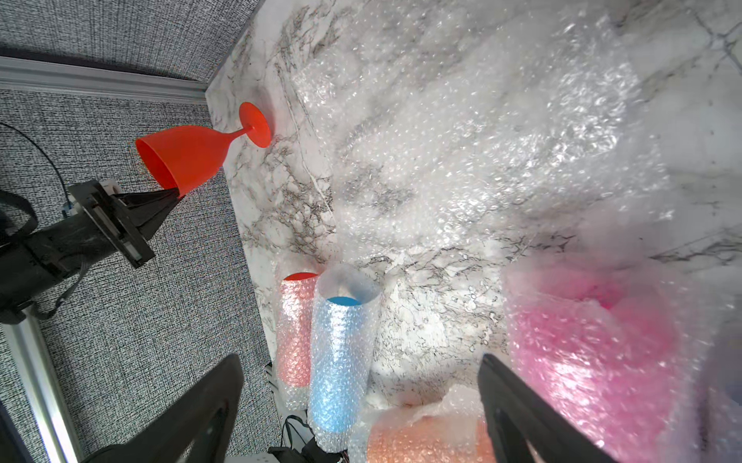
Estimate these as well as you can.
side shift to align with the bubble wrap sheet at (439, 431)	right by 0.08 meters
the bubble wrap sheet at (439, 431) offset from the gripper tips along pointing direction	0.09 meters
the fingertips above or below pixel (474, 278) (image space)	below
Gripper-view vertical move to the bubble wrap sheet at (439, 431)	down
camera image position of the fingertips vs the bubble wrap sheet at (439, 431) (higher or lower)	higher
